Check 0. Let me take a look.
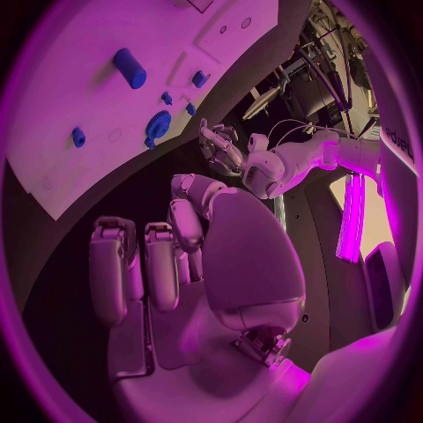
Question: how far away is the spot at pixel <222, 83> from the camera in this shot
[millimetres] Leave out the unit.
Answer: 273

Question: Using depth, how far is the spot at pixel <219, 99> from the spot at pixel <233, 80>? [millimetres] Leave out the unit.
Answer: 85

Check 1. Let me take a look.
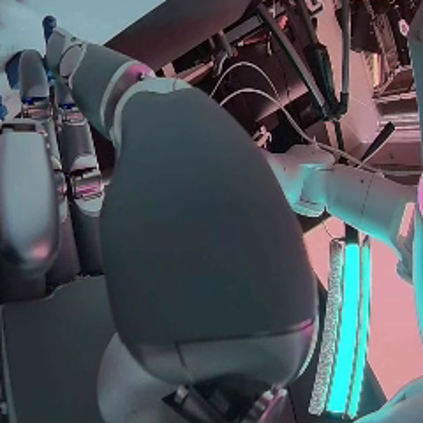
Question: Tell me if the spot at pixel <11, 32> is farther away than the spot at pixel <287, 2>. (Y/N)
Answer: N

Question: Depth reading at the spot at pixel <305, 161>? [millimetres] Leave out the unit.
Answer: 482

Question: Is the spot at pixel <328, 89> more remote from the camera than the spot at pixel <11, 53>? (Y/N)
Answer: Y

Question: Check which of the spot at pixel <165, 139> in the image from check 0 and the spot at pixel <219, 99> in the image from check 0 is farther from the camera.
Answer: spot at pixel <219, 99> in the image from check 0

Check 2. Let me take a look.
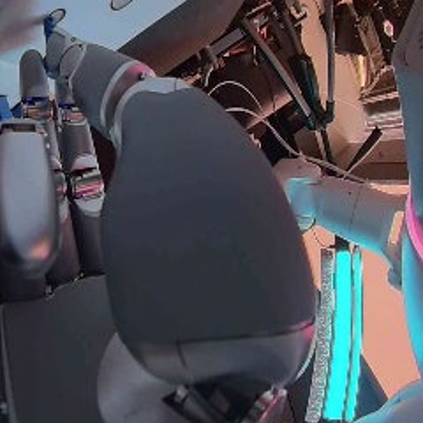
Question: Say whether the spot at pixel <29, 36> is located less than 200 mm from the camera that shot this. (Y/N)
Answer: Y

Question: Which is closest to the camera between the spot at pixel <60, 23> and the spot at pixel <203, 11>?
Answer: spot at pixel <60, 23>

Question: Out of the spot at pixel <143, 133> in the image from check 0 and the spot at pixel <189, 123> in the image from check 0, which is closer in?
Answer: spot at pixel <143, 133> in the image from check 0

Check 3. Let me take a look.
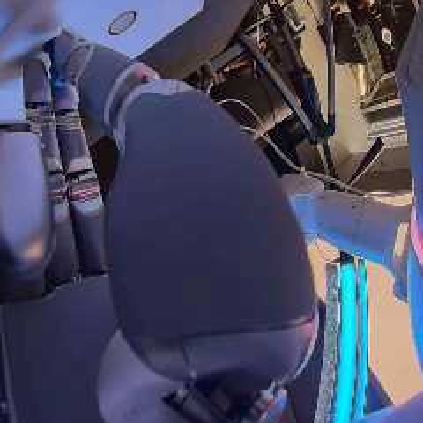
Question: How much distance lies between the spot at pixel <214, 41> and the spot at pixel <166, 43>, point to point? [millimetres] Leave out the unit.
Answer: 204

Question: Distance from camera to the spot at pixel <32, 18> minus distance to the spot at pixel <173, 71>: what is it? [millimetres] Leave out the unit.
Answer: -343

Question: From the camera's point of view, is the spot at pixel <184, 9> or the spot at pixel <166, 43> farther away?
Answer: spot at pixel <166, 43>

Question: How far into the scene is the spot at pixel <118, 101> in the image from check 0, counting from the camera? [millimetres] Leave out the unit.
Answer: 101

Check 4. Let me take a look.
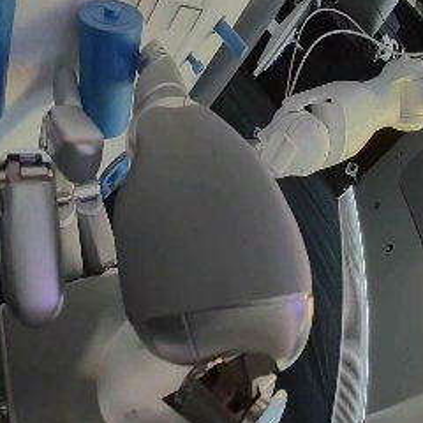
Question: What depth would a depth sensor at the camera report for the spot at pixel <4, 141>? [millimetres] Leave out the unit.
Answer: 102

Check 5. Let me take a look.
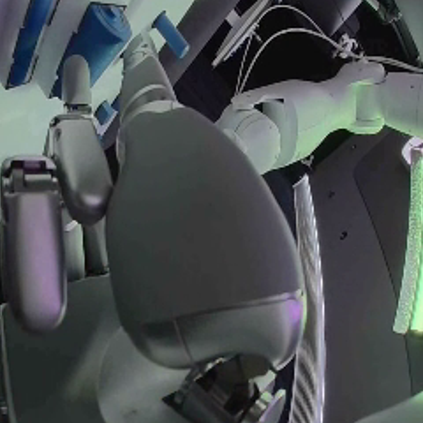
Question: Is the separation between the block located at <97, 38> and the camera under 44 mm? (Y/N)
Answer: N

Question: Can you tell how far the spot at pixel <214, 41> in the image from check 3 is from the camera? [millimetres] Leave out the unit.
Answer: 413

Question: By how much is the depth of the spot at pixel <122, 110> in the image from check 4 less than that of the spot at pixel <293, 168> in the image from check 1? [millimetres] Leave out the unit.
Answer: 352

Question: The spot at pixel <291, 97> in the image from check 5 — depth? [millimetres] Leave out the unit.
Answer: 395

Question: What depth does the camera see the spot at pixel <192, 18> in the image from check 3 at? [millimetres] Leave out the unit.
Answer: 233

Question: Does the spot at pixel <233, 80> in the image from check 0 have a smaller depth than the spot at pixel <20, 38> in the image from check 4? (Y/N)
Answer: N

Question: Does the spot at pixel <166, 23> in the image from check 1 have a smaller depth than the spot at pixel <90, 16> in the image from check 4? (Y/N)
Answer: N

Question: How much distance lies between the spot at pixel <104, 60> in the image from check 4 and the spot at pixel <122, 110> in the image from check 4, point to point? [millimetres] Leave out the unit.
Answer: 29

